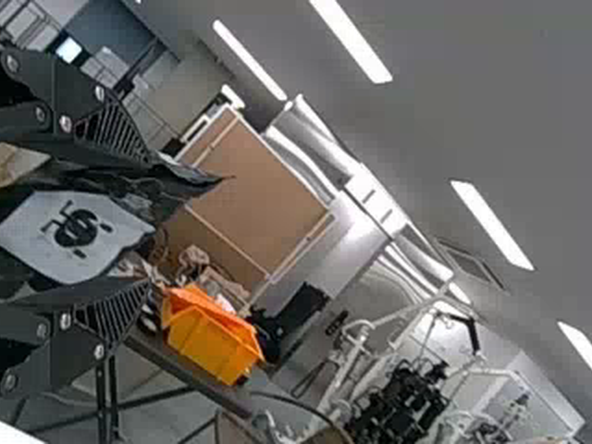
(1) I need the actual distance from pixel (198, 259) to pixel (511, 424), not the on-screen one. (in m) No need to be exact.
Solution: My estimate is 2.8 m.
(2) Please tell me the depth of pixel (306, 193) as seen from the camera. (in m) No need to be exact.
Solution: It's about 3.7 m away.
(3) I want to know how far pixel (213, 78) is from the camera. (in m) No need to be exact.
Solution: The depth is 5.6 m.
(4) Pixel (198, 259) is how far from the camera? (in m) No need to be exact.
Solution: Close to 2.9 m.
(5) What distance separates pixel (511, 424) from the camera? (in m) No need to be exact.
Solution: The camera is 3.3 m from pixel (511, 424).
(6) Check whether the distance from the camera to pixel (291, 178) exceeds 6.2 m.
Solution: no
